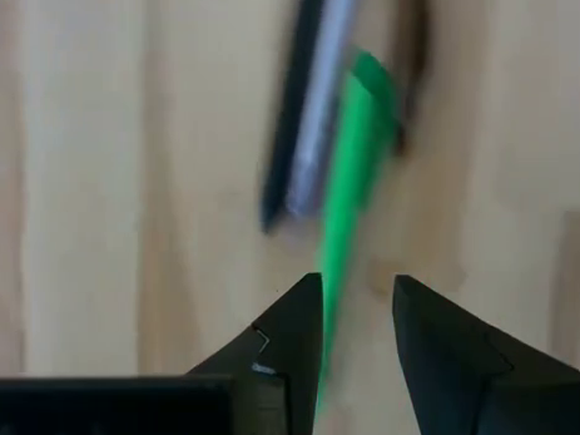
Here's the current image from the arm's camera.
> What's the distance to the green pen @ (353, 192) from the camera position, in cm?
The green pen @ (353, 192) sits about 14.7 cm away.
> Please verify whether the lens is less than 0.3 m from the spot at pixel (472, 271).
yes
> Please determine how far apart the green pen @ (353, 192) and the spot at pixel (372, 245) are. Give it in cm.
Close to 2.4 cm.
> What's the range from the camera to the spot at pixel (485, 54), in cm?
The spot at pixel (485, 54) sits about 14.3 cm away.
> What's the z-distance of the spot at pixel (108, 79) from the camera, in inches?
Roughly 6.0 in.
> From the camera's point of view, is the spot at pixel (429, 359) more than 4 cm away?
yes
